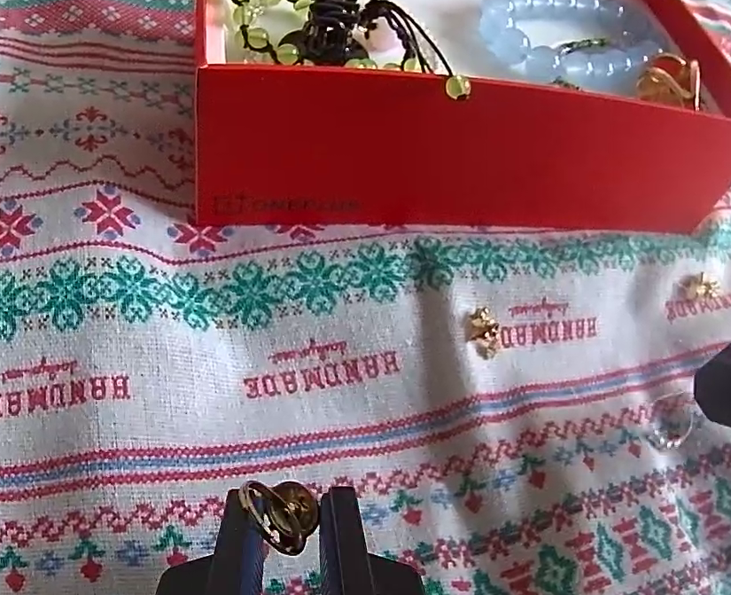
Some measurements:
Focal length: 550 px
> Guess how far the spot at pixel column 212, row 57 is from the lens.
~0.164 m
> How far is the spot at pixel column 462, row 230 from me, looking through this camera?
~0.200 m
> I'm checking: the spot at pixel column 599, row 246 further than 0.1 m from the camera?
yes
